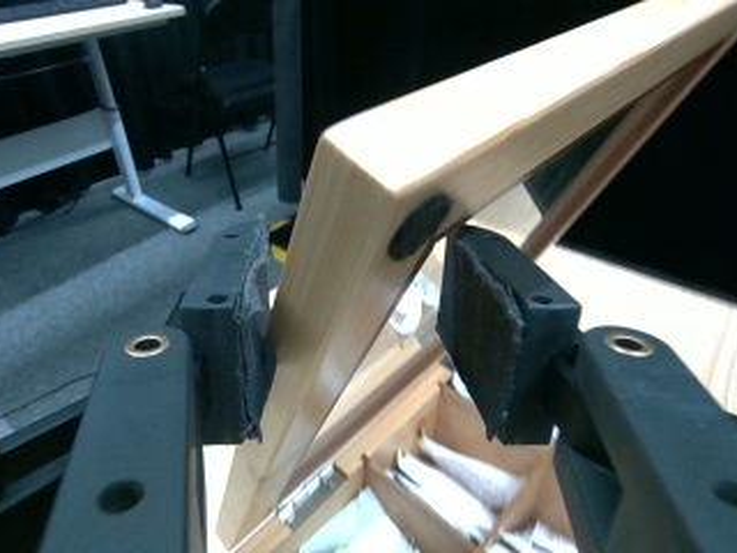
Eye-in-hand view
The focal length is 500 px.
Input: Camera distance of the spot at <21, 519>?
Output: 2.3 in
Input: I'd like to know which is nearer the camera: the spot at <491, 450> or the spot at <148, 298>.
Output: the spot at <491, 450>
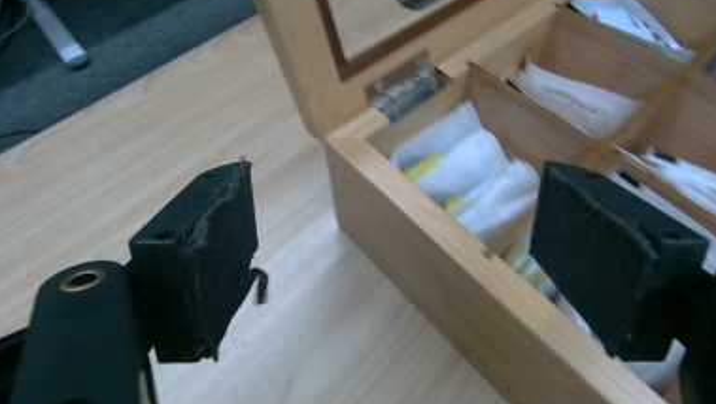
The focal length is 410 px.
Input: Camera distance of the spot at <10, 312>?
Output: 8.4 in
Input: I'd like to know which is nearer the camera: the spot at <133, 91> or the spot at <614, 51>.
Output: the spot at <614, 51>
